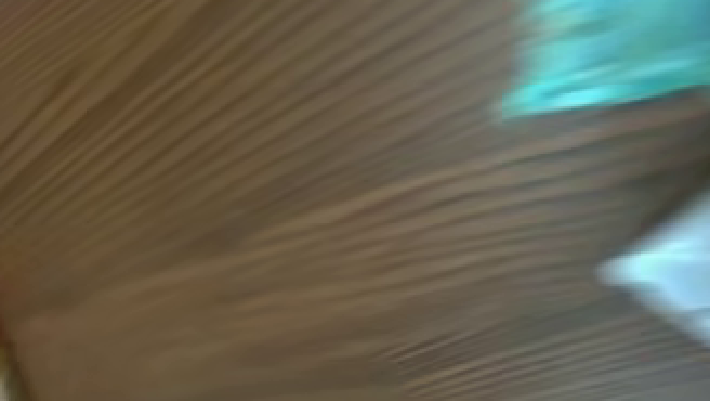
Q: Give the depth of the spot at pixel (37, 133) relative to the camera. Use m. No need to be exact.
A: 0.41 m
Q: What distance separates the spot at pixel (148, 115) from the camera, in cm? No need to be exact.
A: 37 cm
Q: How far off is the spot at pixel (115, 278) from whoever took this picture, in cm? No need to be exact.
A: 41 cm
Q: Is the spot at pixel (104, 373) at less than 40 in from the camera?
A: yes
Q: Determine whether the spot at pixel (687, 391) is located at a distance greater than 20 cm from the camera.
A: yes
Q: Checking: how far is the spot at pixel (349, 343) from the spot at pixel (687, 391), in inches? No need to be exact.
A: 6 in
